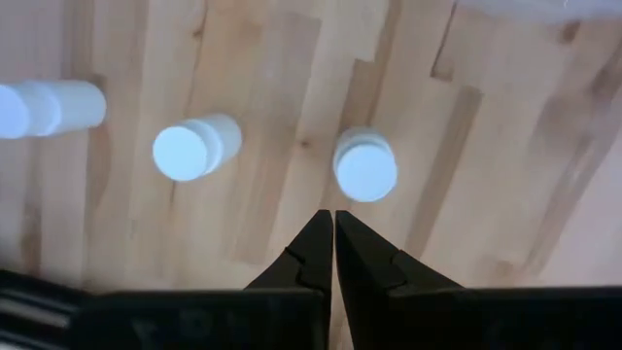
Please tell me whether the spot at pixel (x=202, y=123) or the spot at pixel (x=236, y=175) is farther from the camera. The spot at pixel (x=236, y=175).
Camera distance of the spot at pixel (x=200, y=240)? Approximately 11.4 inches.
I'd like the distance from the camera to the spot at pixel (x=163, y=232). Approximately 11.5 inches.
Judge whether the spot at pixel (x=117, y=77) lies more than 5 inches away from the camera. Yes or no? Yes.
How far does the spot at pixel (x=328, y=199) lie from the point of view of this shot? Approximately 10.5 inches.
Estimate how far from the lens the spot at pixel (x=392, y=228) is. Approximately 10.6 inches.
